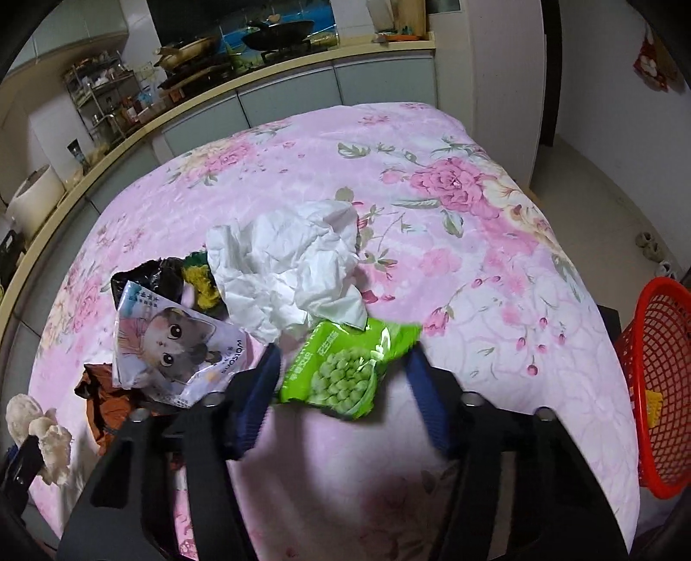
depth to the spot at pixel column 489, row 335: 11.2 cm.
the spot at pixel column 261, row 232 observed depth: 14.3 cm.
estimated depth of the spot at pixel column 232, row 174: 27.8 cm.
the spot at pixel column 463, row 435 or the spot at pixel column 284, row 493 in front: The spot at pixel column 463, row 435.
